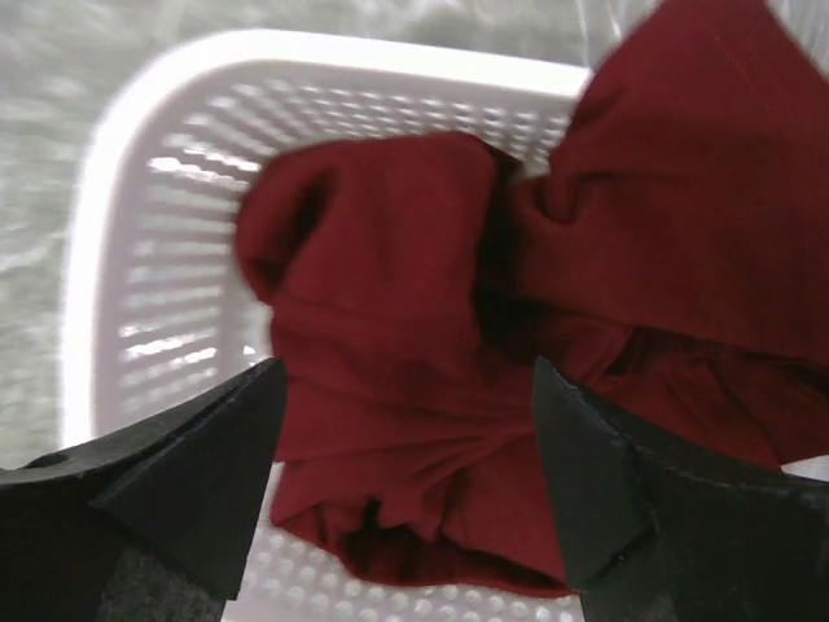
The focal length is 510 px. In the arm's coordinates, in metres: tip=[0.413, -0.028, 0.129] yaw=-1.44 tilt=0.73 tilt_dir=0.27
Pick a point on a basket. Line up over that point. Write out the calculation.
Basket: at (162, 318)
Spot straight below the gripper: (421, 348)
Offset right in the image ≈ -0.123 m
Offset up in the image ≈ 0.003 m
Image right, in the arm's axes = (cos(yaw), sin(yaw)) = (cos(-1.44), sin(-1.44)) = (0.130, -0.991)
Image up, in the arm's axes = (-sin(yaw), cos(yaw)) = (0.991, 0.130)
Move = offset right · image right + offset up · image up = -0.123 · (0.130, -0.991) + 0.003 · (0.991, 0.130) = (-0.013, 0.122) m
Goal = tip + move = (0.413, -0.028) + (-0.013, 0.122) = (0.400, 0.094) m
Length of the move = √((-0.013)² + 0.122²) = 0.123 m
Lined up already (within 0.02 m)? 0.123 ≥ 0.02, so no
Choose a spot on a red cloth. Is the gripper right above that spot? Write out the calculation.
Red cloth: at (661, 266)
Spot straight below the gripper: (421, 348)
Offset right in the image ≈ 0.085 m
Offset up in the image ≈ 0.028 m
Image right, in the arm's axes = (cos(yaw), sin(yaw)) = (cos(-1.44), sin(-1.44)) = (0.130, -0.991)
Image up, in the arm's axes = (-sin(yaw), cos(yaw)) = (0.991, 0.130)
Move = offset right · image right + offset up · image up = 0.085 · (0.130, -0.991) + 0.028 · (0.991, 0.130) = (0.039, -0.081) m
Goal = tip + move = (0.413, -0.028) + (0.039, -0.081) = (0.452, -0.109) m
Length of the move = √(0.039² + (-0.081)²) = 0.090 m
Lined up (within 0.02 m)? 0.090 ≥ 0.02, so no
